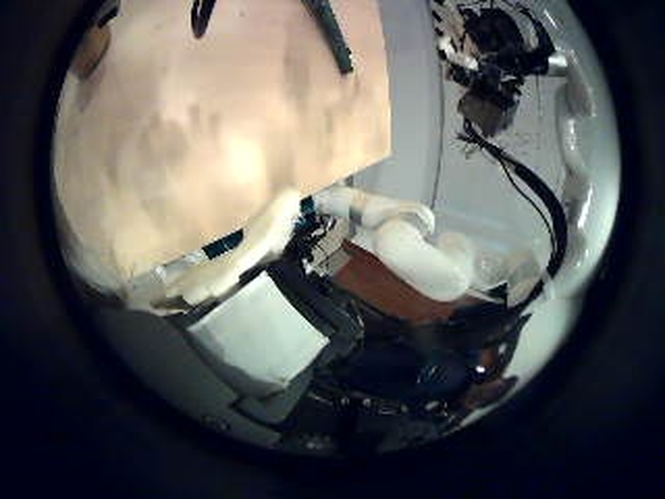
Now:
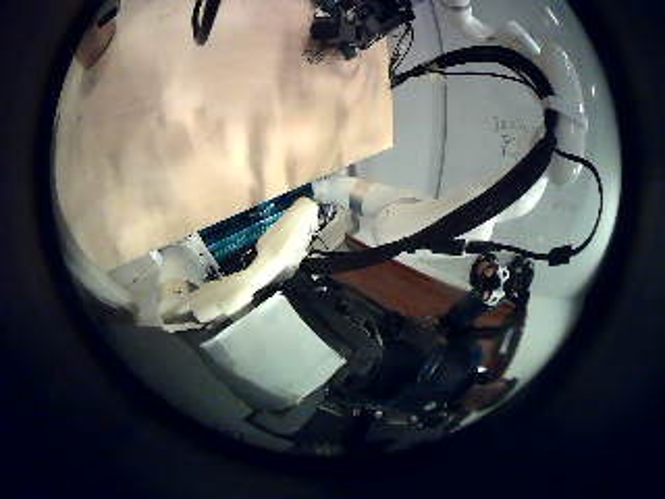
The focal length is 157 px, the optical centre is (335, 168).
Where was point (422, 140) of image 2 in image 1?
[419, 146]
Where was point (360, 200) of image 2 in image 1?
[360, 212]
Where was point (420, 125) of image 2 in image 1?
[417, 132]
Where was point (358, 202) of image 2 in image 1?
[358, 214]
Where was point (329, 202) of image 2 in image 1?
[329, 213]
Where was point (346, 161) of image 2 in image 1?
[344, 171]
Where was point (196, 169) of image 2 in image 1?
[197, 188]
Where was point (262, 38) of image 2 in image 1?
[261, 51]
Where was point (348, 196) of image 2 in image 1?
[347, 208]
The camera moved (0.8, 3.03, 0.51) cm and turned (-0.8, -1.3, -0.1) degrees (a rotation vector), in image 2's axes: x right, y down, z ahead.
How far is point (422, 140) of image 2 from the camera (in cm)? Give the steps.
In image 1: (419, 146)
Lens distortion: too large to triangulate
Depth ≈ 101.0 cm
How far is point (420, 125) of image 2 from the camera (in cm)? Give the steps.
In image 1: (417, 132)
Lens distortion: too large to triangulate
Depth ≈ 98.9 cm
